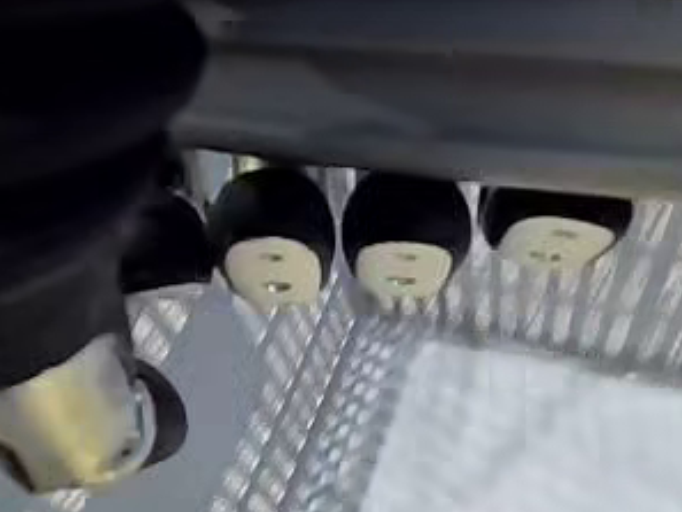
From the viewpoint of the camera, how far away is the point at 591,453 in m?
0.342

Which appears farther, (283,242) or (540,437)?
(540,437)

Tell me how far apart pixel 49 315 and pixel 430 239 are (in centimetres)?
5.0

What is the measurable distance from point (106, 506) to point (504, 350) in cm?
23.6

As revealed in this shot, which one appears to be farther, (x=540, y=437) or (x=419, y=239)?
(x=540, y=437)

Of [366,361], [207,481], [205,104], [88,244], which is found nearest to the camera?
[88,244]

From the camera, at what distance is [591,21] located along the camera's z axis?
2.99 inches

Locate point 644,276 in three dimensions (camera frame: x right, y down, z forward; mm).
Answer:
(132, 10, 316)

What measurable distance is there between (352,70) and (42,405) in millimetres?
52

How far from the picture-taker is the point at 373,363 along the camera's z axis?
382 mm

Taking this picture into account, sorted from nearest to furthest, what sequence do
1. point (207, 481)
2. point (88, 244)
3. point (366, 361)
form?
1. point (88, 244)
2. point (207, 481)
3. point (366, 361)

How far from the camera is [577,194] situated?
0.093m

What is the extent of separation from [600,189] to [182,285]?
2.35 inches

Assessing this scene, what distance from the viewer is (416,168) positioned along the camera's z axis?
0.089 m

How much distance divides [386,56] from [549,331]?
306 mm

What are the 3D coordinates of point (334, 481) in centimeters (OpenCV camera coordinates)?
(-0.4, 11.4, 34.5)

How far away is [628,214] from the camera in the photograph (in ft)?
0.310

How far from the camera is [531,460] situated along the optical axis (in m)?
0.343

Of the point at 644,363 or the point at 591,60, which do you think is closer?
the point at 591,60

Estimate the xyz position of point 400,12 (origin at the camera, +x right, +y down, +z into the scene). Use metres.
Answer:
(0.006, -0.026, 0.078)

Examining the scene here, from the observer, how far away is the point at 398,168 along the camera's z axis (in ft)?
0.294

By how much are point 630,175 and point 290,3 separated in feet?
0.144

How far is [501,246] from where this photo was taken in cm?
10.2
